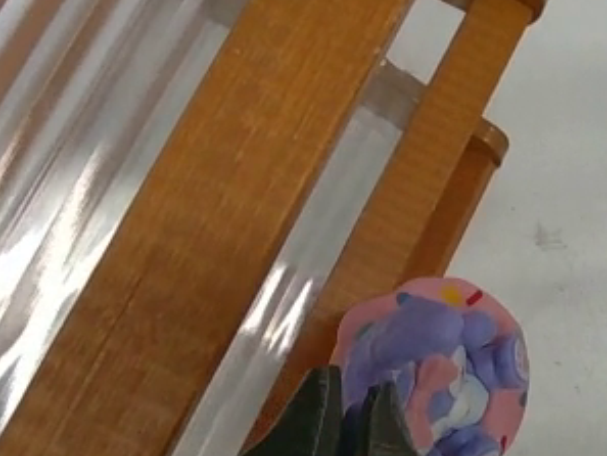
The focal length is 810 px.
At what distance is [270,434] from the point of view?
0.11 metres

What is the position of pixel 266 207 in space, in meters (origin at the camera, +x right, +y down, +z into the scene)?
(-0.005, -0.003, 0.113)

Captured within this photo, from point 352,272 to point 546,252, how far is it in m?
0.21

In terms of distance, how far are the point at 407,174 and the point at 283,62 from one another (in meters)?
0.15

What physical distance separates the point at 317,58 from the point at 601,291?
35.3cm

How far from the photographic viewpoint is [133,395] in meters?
0.11

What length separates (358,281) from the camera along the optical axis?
9.92 inches

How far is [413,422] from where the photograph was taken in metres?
0.18

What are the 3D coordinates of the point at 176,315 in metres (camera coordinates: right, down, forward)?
(-0.017, 0.012, 0.110)

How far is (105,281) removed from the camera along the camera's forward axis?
0.11 metres

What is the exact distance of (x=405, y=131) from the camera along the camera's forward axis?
0.886 feet

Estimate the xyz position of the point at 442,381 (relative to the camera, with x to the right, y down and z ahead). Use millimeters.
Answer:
(34, 37, 189)

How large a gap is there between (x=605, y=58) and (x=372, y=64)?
0.37m

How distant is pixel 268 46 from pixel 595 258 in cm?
35.5

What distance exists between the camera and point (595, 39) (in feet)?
1.48

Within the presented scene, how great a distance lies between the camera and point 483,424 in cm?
20.8

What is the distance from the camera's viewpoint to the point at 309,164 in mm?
115

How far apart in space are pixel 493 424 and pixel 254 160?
127 mm
